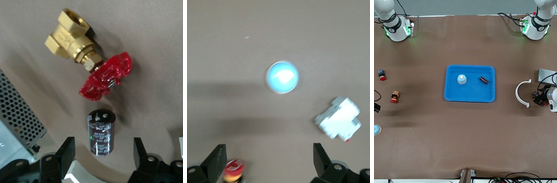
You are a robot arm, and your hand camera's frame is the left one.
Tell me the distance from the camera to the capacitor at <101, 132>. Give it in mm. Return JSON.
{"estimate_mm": 150}
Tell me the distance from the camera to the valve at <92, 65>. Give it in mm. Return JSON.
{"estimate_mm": 119}
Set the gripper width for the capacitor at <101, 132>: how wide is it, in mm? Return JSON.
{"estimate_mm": 27}
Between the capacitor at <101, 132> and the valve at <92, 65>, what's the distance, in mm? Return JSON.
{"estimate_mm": 71}
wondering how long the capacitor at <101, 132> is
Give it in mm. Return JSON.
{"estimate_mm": 52}
